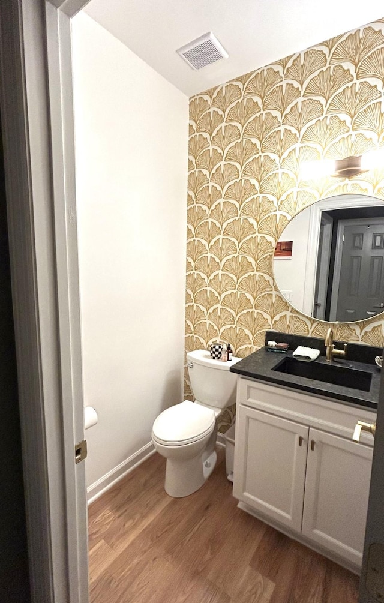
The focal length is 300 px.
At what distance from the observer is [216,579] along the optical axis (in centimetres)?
137

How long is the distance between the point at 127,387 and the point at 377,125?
2.13 metres

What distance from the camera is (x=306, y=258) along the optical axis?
189cm

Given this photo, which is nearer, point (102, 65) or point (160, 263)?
point (102, 65)

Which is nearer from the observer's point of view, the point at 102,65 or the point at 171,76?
the point at 102,65

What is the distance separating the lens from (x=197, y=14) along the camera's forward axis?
1510mm

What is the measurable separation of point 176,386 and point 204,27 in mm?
2365

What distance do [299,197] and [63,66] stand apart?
1.53 meters

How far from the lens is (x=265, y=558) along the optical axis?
4.83ft

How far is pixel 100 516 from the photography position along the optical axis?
1.70 meters

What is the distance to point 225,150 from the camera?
2.14 metres

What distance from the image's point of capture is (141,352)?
2.09 metres

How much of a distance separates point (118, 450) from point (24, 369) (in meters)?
1.49

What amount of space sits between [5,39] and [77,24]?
117 cm

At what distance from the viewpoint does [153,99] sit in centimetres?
197

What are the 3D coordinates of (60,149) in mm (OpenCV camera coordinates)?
(-309, -360, 701)

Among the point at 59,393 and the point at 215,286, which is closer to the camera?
the point at 59,393

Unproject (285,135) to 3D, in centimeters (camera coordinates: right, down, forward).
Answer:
(59, -105, 189)

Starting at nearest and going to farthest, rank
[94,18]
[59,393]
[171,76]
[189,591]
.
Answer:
1. [59,393]
2. [189,591]
3. [94,18]
4. [171,76]

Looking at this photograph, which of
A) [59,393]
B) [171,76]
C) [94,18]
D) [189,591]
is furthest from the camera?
[171,76]

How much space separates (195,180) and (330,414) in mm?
1852

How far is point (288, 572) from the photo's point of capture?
1.41 metres

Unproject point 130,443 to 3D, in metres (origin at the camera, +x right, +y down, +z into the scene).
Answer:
(-0.43, 0.99, 2.08)
